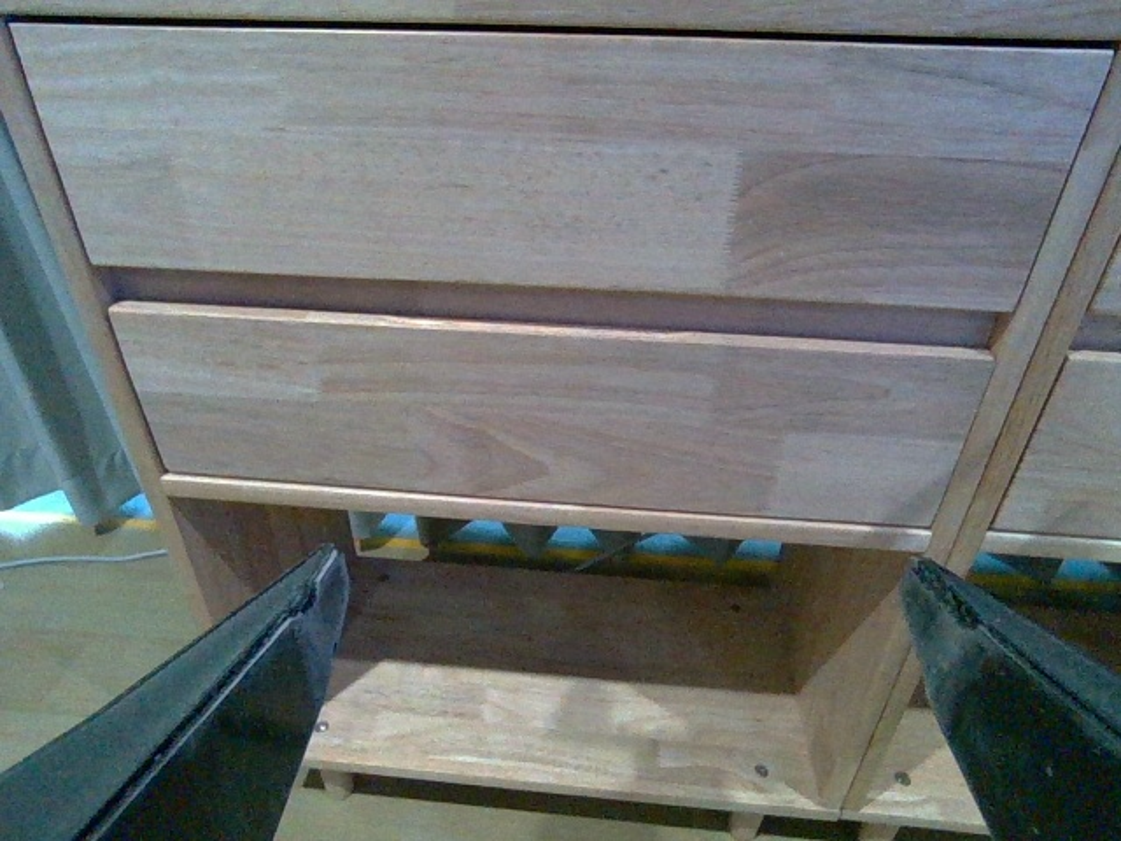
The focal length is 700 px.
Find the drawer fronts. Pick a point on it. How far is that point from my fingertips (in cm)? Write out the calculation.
Where the fingertips would meet: pixel (621, 577), depth ≈ 10.2 cm
Drawer fronts: pixel (526, 412), depth ≈ 44.7 cm
Forward = object depth − fingertip depth = 44.7 − 10.2 = 34.5 cm
Right of the fingertips ≈ -3.0 cm
Down from the fingertips ≈ -3.3 cm
Straight-line distance = √(forward² + right² + down²) = √(34.5² + (-3.0)² + (-3.3)²) = 34.8 cm
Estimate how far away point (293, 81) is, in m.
0.352
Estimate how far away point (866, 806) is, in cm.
66.7
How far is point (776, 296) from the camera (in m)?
0.387
